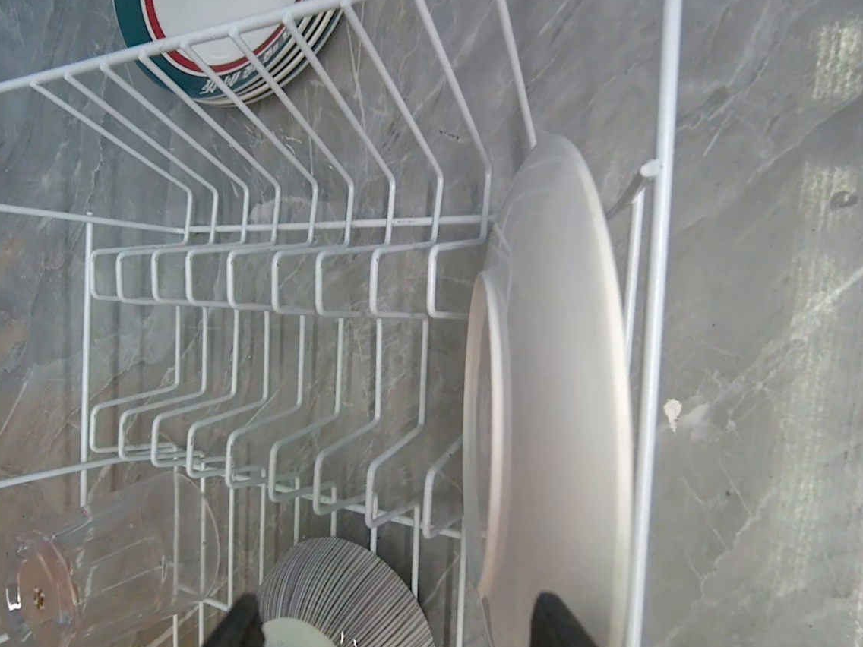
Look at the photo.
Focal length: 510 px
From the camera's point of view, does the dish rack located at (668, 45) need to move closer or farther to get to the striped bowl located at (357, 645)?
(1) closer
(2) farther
2
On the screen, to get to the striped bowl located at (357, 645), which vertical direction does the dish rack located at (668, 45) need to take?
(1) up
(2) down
2
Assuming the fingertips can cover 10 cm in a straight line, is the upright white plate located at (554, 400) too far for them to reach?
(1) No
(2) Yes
1
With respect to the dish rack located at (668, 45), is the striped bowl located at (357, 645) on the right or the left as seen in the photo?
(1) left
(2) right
1
